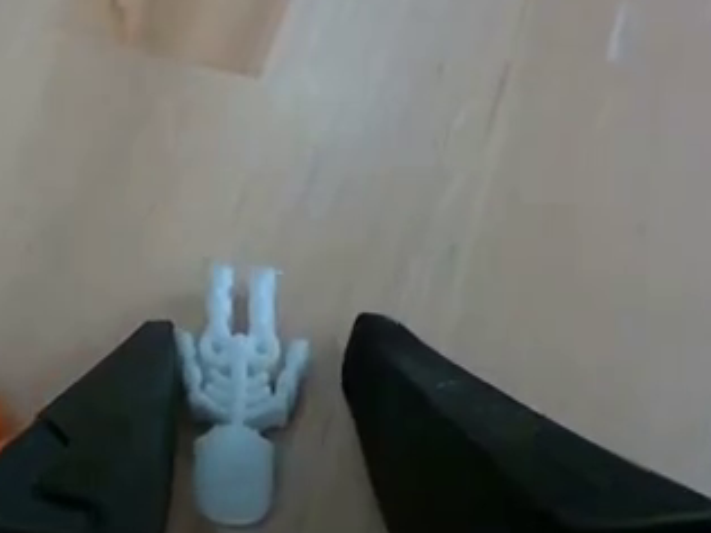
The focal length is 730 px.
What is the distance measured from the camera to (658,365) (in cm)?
11.7

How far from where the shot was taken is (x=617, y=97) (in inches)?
5.34

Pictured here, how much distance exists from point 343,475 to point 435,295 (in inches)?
1.22

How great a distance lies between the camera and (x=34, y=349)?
107mm

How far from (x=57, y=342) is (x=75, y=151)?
0.113 feet

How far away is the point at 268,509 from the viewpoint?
0.337ft

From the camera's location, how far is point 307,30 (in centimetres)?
13.5

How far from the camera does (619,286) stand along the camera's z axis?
0.122 meters

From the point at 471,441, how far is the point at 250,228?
2.22 inches

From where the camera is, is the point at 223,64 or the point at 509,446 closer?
the point at 509,446

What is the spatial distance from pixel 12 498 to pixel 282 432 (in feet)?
0.175

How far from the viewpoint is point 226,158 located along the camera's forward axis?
0.123 meters

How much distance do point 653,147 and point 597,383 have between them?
0.043m

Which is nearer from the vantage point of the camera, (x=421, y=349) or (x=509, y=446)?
(x=509, y=446)

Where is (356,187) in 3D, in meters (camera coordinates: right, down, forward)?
(0.000, -0.013, 0.124)

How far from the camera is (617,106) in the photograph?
135 mm

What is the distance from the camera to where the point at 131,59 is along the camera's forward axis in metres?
0.129

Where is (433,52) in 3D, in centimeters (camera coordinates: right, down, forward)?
(1.3, -3.9, 13.6)

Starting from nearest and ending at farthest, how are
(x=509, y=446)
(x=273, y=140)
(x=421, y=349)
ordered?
(x=509, y=446), (x=421, y=349), (x=273, y=140)

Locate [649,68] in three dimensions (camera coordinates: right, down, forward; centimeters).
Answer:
(5.0, -3.5, 13.9)

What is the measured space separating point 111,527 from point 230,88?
0.088 metres

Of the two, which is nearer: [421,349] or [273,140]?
[421,349]

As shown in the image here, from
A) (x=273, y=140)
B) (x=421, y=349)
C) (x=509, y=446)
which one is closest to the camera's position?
(x=509, y=446)
